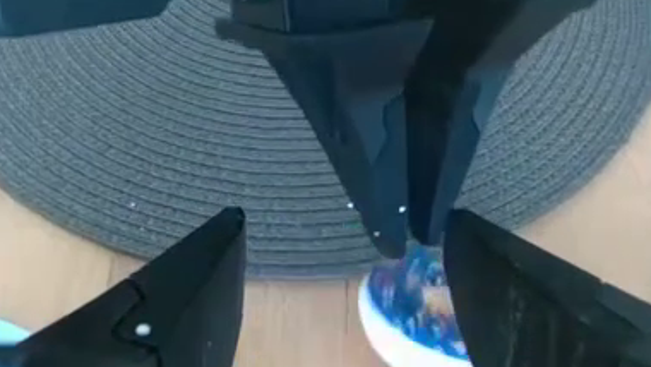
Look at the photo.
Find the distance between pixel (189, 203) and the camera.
203mm.

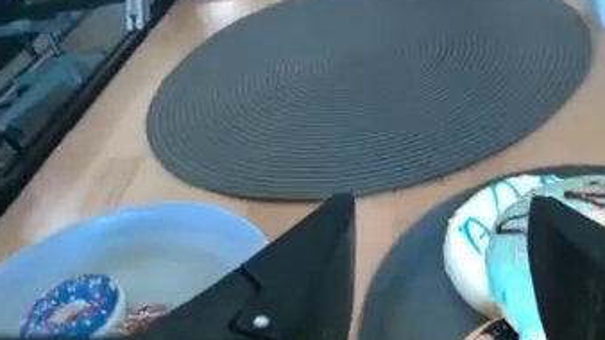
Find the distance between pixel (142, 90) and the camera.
553mm.

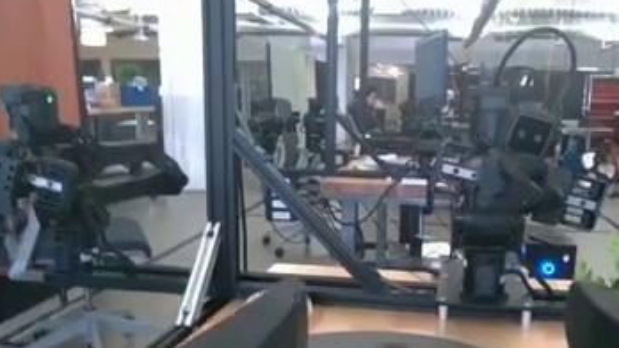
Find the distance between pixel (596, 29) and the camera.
4326mm.

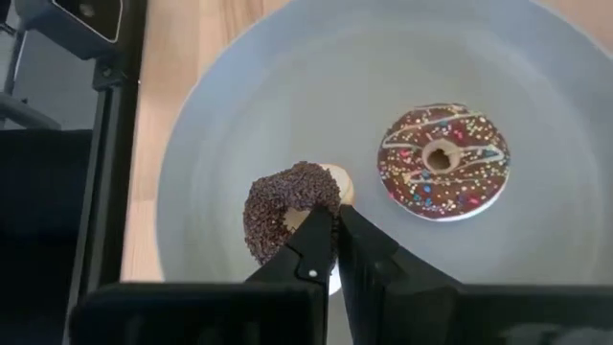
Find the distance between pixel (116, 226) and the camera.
176mm.

